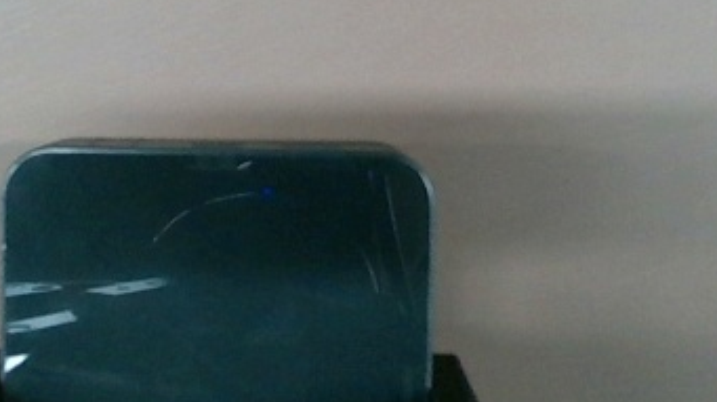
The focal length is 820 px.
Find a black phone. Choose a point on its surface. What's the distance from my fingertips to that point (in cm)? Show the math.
Where the fingertips would meet: at (227, 386), depth ≈ 16.4 cm
Black phone: at (217, 302), depth ≈ 13.6 cm
Ahead = object depth - fingertip depth = 13.6 - 16.4 = -2.8 cm
Right of the fingertips ≈ 0.0 cm
Down from the fingertips ≈ -2.4 cm
Distance = √(ahead² + right² + down²) = √((-2.8)² + 0.0² + (-2.4)²) = 3.7 cm
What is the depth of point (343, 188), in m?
0.137
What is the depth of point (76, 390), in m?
0.136
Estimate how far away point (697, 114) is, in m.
0.180
